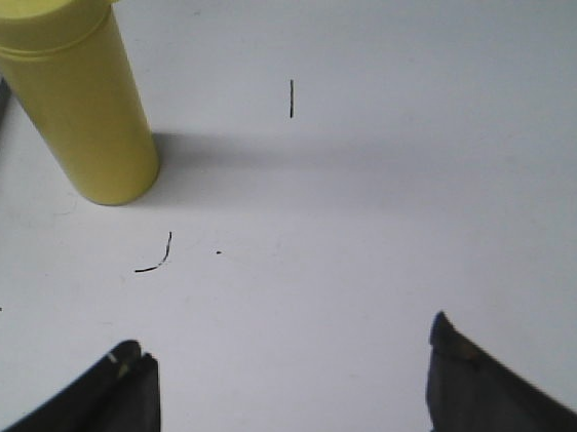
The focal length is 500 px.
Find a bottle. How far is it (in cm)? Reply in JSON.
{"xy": [59, 53], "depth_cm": 23.3}
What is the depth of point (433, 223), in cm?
35.8
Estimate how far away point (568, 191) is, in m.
0.372
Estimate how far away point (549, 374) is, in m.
0.313
